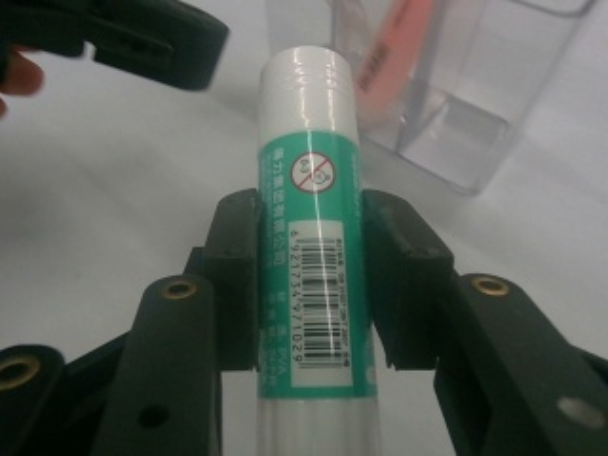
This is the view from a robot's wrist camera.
How far back from the lens is the orange marker at column 396, row 44?
The depth is 0.163 m.
Nearer to camera: point column 337, row 396, or point column 109, row 160?
That would be point column 337, row 396.
What's the camera depth reading for point column 234, row 350?
The camera is 0.072 m from point column 234, row 350.
Between the orange marker at column 396, row 44 and the green-and-white glue stick at column 310, row 228, what's the distance?
Approximately 0.116 m.
What's the depth of the green-and-white glue stick at column 310, row 228 in this frame?
0.079 m from the camera.
